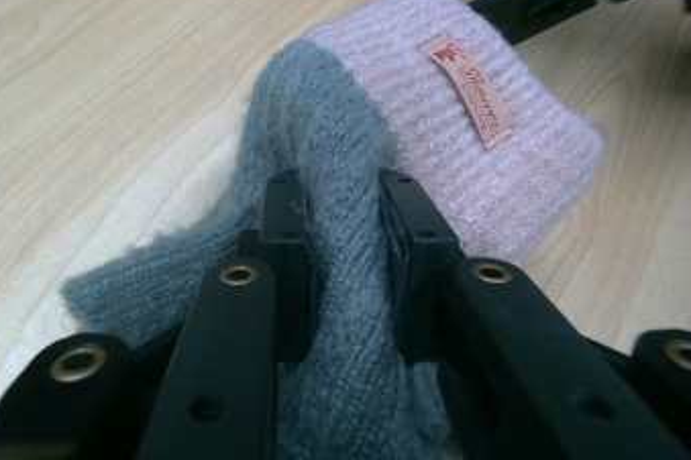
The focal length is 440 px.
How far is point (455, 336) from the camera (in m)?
0.069
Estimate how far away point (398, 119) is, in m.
0.100
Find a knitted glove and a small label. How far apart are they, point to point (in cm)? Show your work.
Knitted glove: at (357, 110), depth ≈ 9.4 cm
Small label: at (484, 102), depth ≈ 10.4 cm
Offset across the image ≈ 3.1 cm
Depth offset = 10.4 - 9.4 = 1.0 cm
Distance = √(offset across the image² + depth offset²) = √(3.1² + 1.0²) = 3.3 cm
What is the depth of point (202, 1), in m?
0.220
